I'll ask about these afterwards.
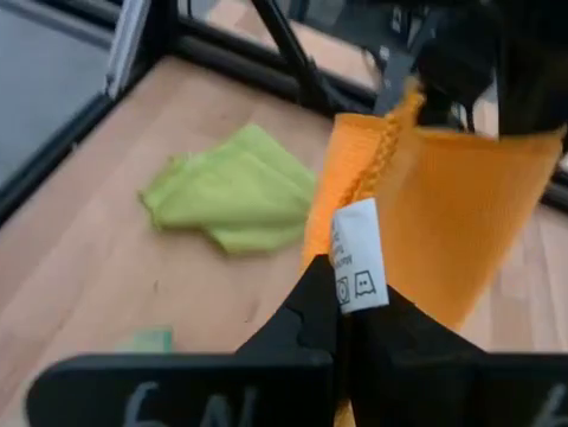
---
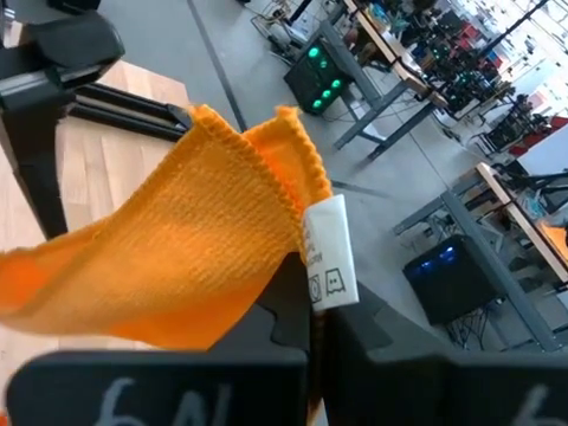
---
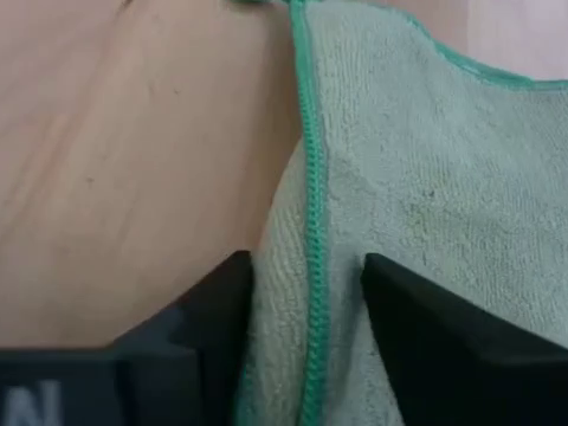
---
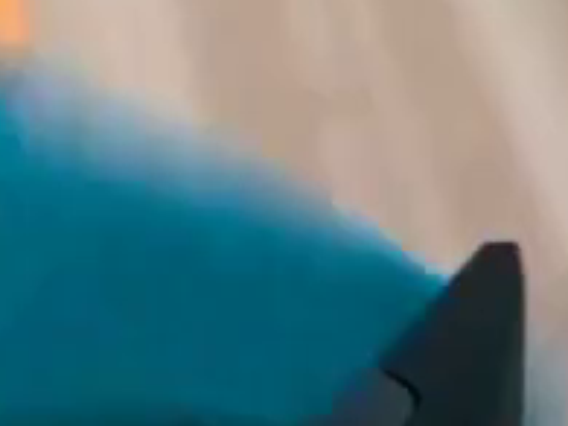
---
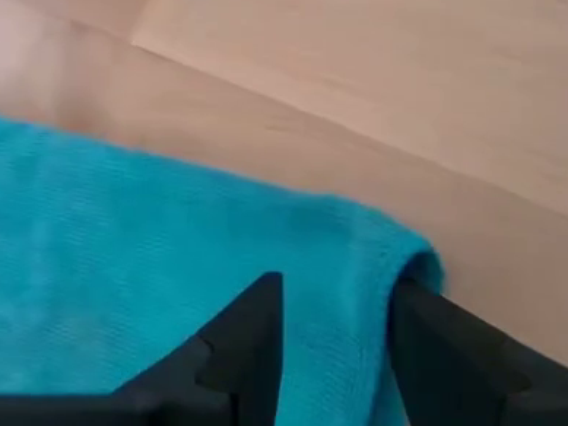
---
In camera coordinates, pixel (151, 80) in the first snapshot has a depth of 0.490 m.
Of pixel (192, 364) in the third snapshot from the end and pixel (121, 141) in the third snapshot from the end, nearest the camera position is pixel (192, 364) in the third snapshot from the end.
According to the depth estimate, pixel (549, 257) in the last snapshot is 0.114 m from the camera.
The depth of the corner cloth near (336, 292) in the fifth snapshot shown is 0.128 m.
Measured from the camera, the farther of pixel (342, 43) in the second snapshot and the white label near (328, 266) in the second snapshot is pixel (342, 43) in the second snapshot.
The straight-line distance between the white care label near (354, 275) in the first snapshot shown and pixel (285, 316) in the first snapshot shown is 0.018 m.
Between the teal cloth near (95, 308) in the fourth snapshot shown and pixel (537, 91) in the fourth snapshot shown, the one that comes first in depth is the teal cloth near (95, 308) in the fourth snapshot shown.
